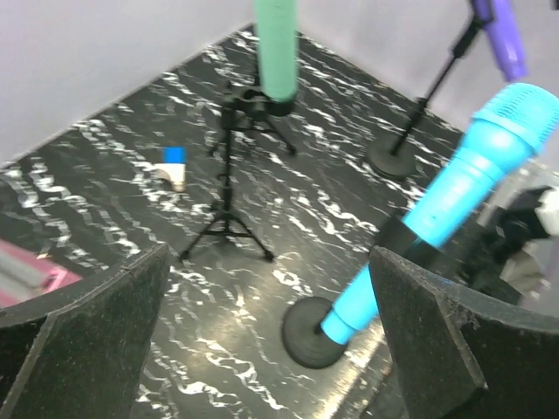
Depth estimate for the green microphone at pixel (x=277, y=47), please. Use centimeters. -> 28.0 cm
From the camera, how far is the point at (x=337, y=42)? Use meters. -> 0.902 m
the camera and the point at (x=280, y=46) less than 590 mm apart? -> yes
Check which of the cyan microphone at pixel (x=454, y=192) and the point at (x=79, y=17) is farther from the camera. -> the point at (x=79, y=17)
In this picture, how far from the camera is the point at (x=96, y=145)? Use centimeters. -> 67.1 cm
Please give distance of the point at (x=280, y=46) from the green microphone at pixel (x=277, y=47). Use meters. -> 0.003 m
